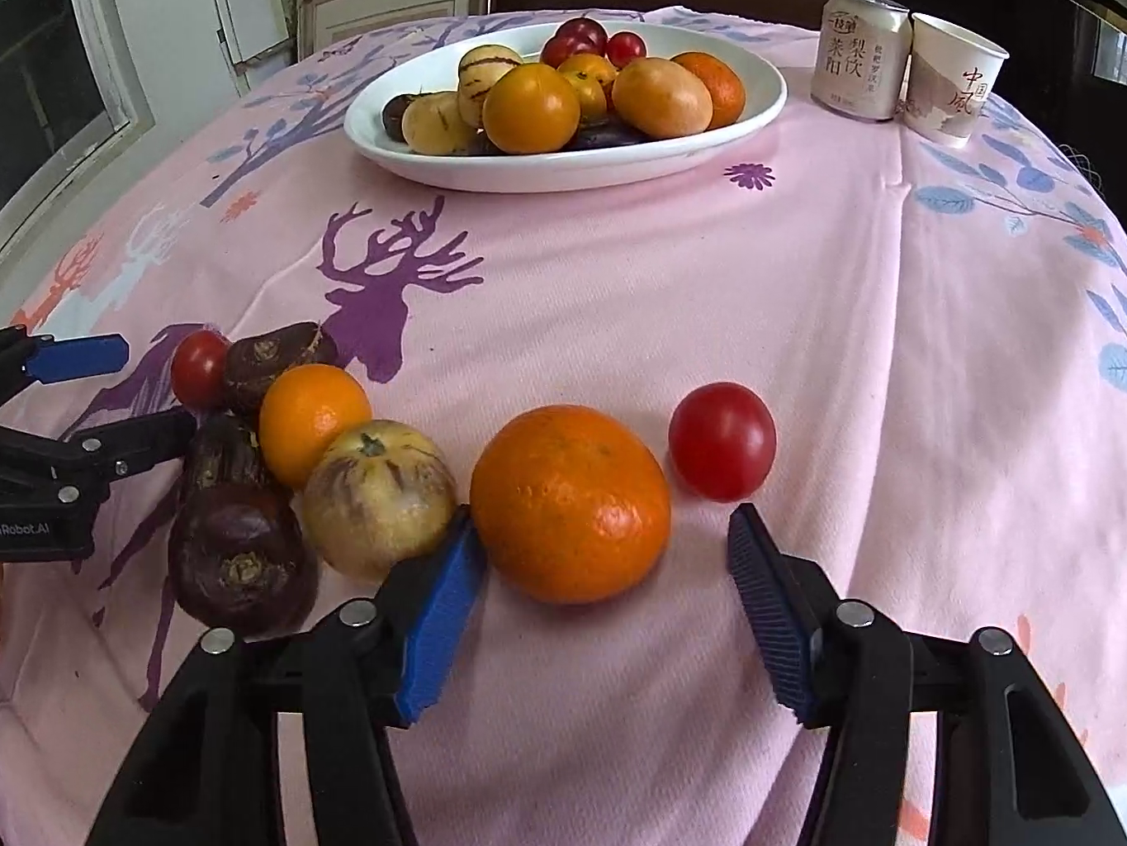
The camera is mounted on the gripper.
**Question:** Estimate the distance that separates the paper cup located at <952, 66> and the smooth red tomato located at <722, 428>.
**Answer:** 30.4 cm

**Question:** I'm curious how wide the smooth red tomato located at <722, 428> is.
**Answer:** 2.6 cm

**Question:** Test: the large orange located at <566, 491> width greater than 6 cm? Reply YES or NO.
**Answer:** NO

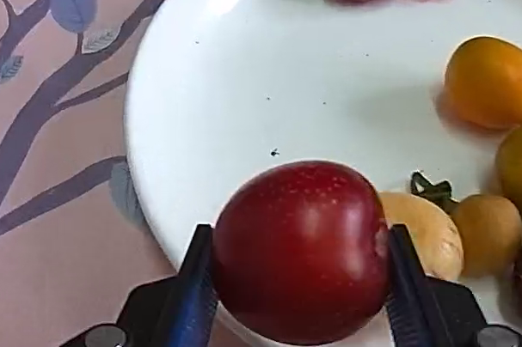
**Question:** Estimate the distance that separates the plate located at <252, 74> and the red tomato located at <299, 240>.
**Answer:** 14.5 cm

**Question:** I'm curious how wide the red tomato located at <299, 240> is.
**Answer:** 3.4 cm

